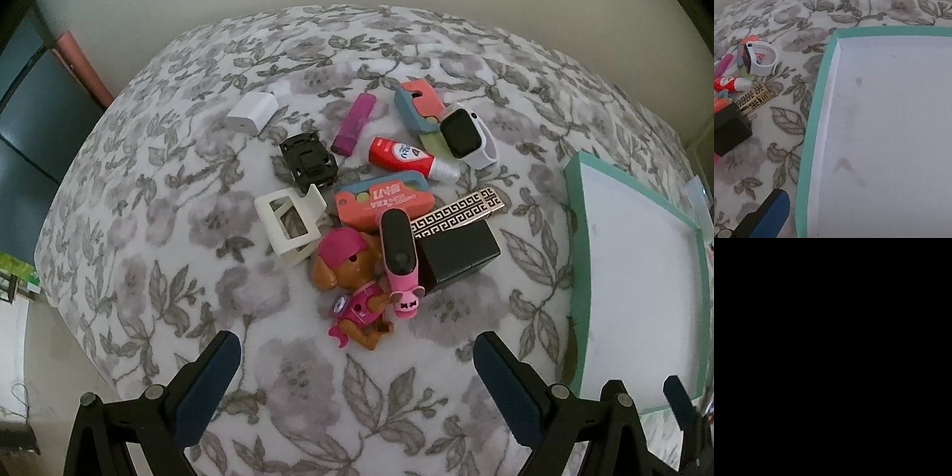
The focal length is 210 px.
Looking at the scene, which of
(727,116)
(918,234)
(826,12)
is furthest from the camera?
(826,12)

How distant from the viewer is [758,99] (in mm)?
237

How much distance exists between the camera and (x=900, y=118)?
0.606 feet

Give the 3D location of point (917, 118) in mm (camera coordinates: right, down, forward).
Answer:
(78, -1, 181)

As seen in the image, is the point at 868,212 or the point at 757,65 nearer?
the point at 868,212

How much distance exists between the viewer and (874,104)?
0.201 m

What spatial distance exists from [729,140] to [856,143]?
0.140 meters

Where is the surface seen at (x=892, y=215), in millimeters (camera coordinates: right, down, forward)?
(43, 75, 142)

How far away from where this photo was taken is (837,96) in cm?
21.8

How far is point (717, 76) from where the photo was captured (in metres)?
0.303

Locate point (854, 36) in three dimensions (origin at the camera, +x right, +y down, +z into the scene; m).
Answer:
(0.023, -0.102, 0.240)

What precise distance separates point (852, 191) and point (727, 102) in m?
0.190

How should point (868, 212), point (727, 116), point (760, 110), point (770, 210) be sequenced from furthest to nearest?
point (760, 110)
point (727, 116)
point (868, 212)
point (770, 210)

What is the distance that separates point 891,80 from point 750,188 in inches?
7.24

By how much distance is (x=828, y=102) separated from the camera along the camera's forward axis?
21.3 centimetres

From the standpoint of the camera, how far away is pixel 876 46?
24.5 centimetres

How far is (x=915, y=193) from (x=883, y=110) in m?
0.085

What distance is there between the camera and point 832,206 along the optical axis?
6.25 inches

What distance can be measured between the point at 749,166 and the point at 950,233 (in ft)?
0.648

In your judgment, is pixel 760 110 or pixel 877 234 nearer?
pixel 877 234

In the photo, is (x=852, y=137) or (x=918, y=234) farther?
(x=852, y=137)

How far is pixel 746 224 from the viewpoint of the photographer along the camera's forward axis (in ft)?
0.251

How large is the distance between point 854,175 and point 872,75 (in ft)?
0.365
